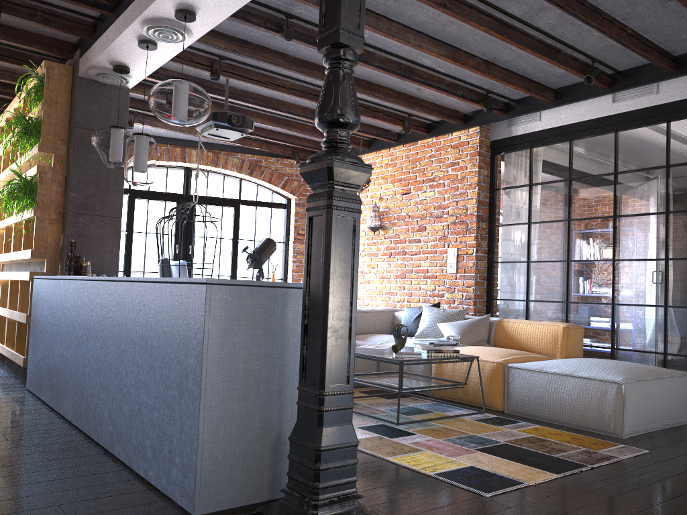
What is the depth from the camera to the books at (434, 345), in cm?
414.2
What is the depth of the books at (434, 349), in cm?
413.7
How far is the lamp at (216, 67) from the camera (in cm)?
492.4
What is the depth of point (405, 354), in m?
3.93
